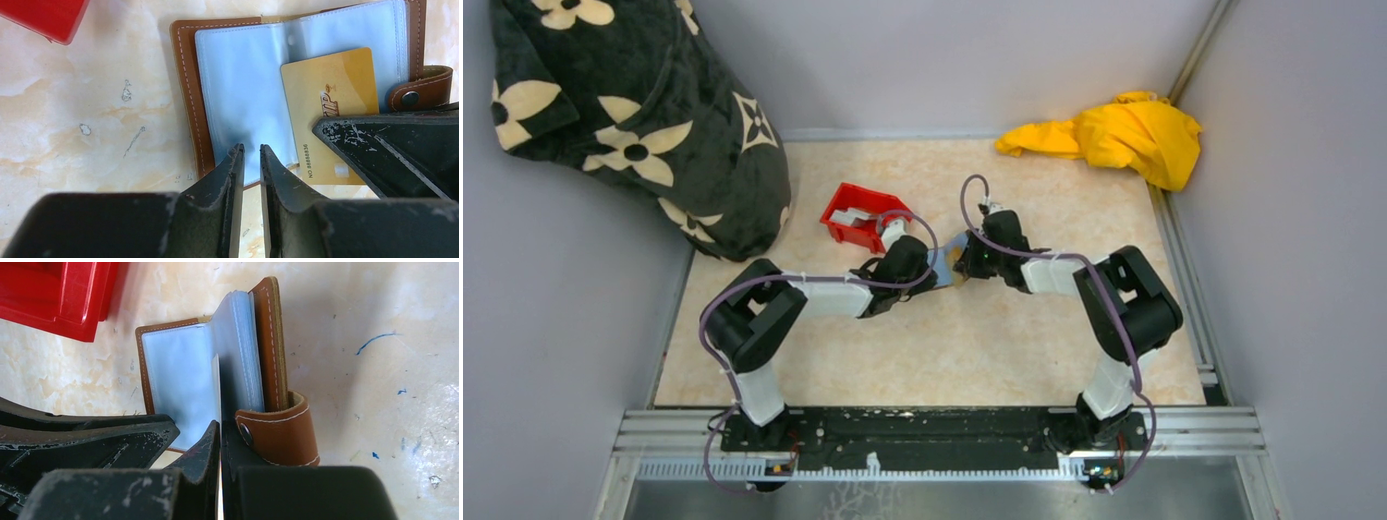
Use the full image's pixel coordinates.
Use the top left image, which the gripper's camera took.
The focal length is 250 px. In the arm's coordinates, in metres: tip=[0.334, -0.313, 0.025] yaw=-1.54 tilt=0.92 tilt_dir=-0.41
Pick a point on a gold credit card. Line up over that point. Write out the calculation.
Gold credit card: pixel (329, 100)
Going straight down, the gripper lands at: (241, 148)
Error right in the picture ≈ 0.047 m
Error up in the picture ≈ 0.030 m
Picture right, in the arm's axes = (cos(yaw), sin(yaw)) = (cos(-1.54), sin(-1.54)) = (0.031, -1.000)
Picture up, in the arm's axes = (-sin(yaw), cos(yaw)) = (1.000, 0.031)
Move = error right × picture right + error up × picture up = 0.047 × (0.031, -1.000) + 0.030 × (1.000, 0.031) = (0.031, -0.046) m
New position = tip + move = (0.334, -0.313) + (0.031, -0.046) = (0.365, -0.359) m
Length of the move = √(0.031² + (-0.046)²) = 0.055 m
Lined up before the move (within 0.02 m)? 0.055 ≥ 0.02, so no
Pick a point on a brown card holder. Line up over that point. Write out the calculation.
Brown card holder: pixel (186, 95)
Going straight down, the gripper lands at: (241, 148)
Error right in the picture ≈ -0.037 m
Error up in the picture ≈ 0.032 m
Picture right, in the arm's axes = (cos(yaw), sin(yaw)) = (cos(-1.54), sin(-1.54)) = (0.031, -1.000)
Picture up, in the arm's axes = (-sin(yaw), cos(yaw)) = (1.000, 0.031)
Move = error right × picture right + error up × picture up = -0.037 × (0.031, -1.000) + 0.032 × (1.000, 0.031) = (0.031, 0.038) m
New position = tip + move = (0.334, -0.313) + (0.031, 0.038) = (0.365, -0.275) m
Length of the move = √(0.031² + 0.038²) = 0.049 m
Lined up before the move (within 0.02 m)? 0.049 ≥ 0.02, so no
